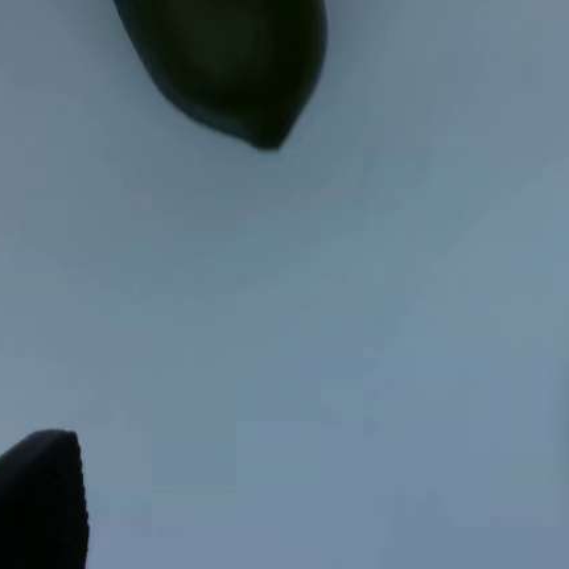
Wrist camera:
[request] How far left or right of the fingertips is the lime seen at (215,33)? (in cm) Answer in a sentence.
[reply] The left/right gap between the gripper fingers and the lime seen at (215,33) measures 3.4 cm to the left.
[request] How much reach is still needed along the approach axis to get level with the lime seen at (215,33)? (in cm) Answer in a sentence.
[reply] In the gripper's forward direction, the gap from the tips to the lime seen at (215,33) measures 13.0 cm.
